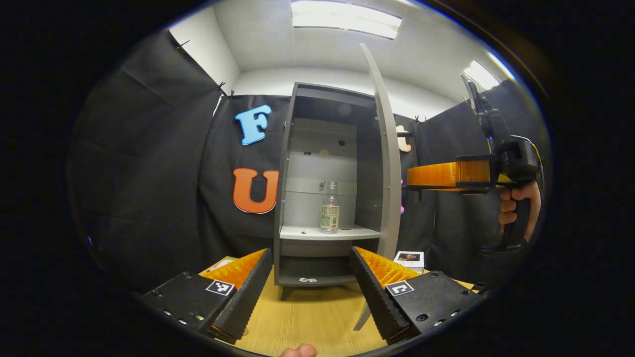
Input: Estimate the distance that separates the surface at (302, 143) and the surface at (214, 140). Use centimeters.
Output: It comes to 62.8 centimeters.
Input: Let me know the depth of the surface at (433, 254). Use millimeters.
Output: Around 877 millimeters.
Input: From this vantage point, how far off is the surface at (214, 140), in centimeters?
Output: Its depth is about 87.5 centimeters.
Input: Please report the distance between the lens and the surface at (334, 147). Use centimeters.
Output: It's roughly 78.8 centimeters from the lens.
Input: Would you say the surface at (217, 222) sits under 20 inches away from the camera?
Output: nope
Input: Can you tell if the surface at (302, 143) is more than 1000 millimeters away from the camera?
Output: nope
